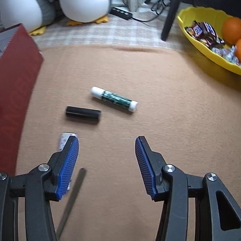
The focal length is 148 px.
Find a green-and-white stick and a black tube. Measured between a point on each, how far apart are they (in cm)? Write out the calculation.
Green-and-white stick: at (114, 99), depth ≈ 21.2 cm
Black tube: at (82, 113), depth ≈ 20.9 cm
Difference in the image plane ≈ 5.0 cm
Depth difference = 21.2 − 20.9 = 0.3 cm
Straight-line distance = √(difference in the image plane² + depth difference²) = √(5.0² + 0.3²) = 5.0 cm
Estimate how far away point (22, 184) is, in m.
0.06
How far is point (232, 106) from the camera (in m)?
0.19
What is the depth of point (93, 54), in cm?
27.7
